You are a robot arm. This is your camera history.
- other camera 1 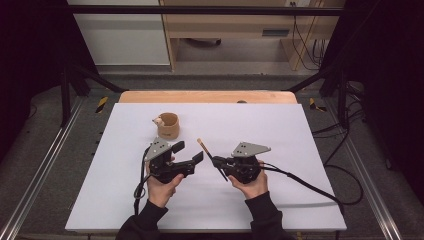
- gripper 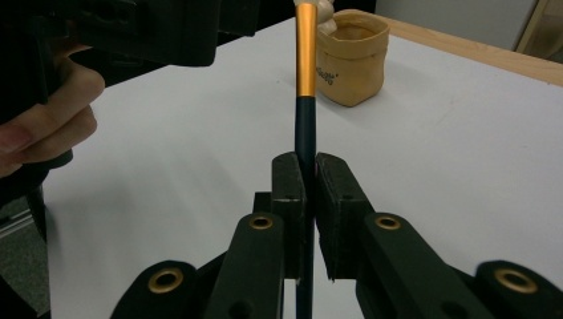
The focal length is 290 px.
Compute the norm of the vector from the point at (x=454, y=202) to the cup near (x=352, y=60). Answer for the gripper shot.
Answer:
160 mm
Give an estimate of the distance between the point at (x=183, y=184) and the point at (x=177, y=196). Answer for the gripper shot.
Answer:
14 mm
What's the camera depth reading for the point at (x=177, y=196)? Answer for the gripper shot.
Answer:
263 mm
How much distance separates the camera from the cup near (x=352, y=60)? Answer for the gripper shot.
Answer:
286 mm
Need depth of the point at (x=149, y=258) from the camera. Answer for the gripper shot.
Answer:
220 mm
